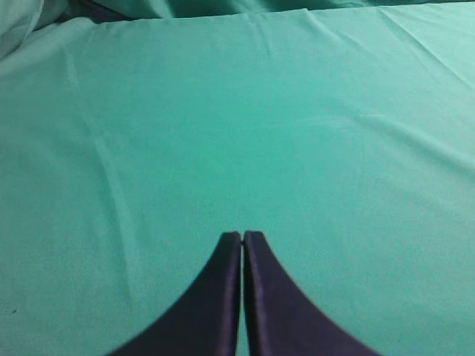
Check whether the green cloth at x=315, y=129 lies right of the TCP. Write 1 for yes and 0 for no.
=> 1
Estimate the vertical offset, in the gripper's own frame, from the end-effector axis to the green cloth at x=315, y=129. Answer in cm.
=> down by 2.7
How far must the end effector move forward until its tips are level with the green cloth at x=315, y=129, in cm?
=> 26.4
